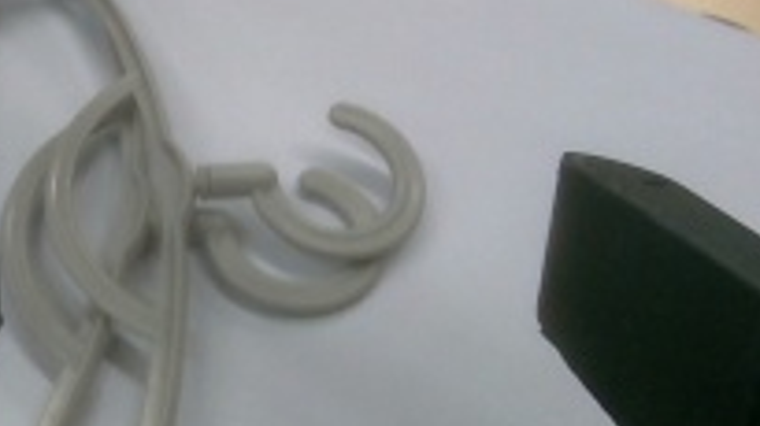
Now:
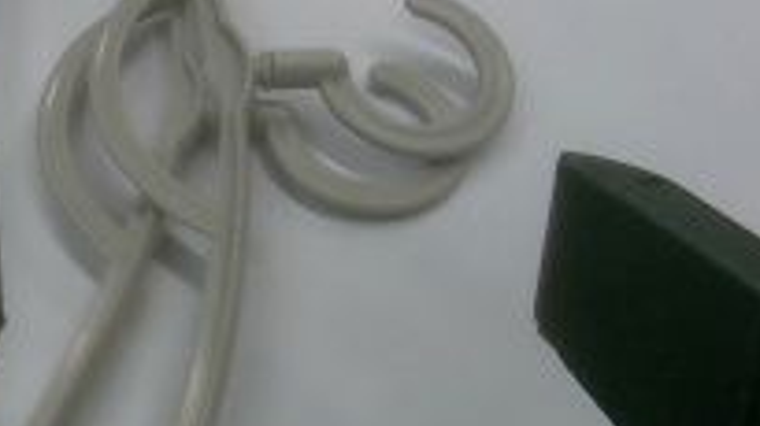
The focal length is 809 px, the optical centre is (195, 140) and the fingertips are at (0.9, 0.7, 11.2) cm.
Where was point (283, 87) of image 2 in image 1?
[219, 197]
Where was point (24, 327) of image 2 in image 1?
out of view
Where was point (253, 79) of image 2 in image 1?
[192, 191]
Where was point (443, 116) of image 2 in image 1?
[363, 219]
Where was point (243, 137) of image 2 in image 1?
[182, 241]
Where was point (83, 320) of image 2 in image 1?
[41, 415]
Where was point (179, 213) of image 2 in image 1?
[124, 318]
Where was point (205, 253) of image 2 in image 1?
[148, 350]
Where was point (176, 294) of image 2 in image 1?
[123, 390]
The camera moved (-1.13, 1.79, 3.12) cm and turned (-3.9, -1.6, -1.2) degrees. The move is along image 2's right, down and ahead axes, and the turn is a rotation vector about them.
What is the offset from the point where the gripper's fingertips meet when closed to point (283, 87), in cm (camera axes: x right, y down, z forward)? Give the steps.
Same point in image 1: (219, 197)
Lens distortion: small
With the camera's turn undone = (219, 197) rotated by (3.9, 1.6, 1.2) degrees = (241, 143)
Shift in y = 143 - 87 = 56 px
Pixels from centre = 143 - 140 = 3 px
Depth = (focal length * move down - pixels from centre * move ahead) / shift = (809 * 1.79 - 3 * 3.12) / 56 = (1448.11 - 9.36) / 56 = 1438.75 / 56 = 25.7 cm
Right of the camera = (x - centre x) * depth / focal length = (283 - 195) * 25.7 / 809 = 2.8 cm
Down from the camera = (y - centre y) * depth / focal length = (87 - 140) * 25.7 / 809 = -1.7 cm
Offset = (right, down, depth) - fingertips = (2.8, -1.7, 25.7) - (0.9, 0.7, 11.2) = (1.9, -2.4, 14.5) cm
Between the fingers? no
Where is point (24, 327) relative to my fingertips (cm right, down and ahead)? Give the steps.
Same point in image 1: out of view, so can't triangulate
Estimated depth ≈ 21.8 cm
Right of the camera = (x - centre x) * depth / focal length = (24 - 195) * 21.8 / 809 = -4.6 cm
Down from the camera = (y - centre y) * depth / focal length = (327 - 140) * 21.8 / 809 = 5.0 cm
Offset = (right, down, depth) - fingertips = (-4.6, 5.0, 21.8) - (0.9, 0.7, 11.2) = (-5.5, 4.3, 10.6) cm
Between the fingers? no
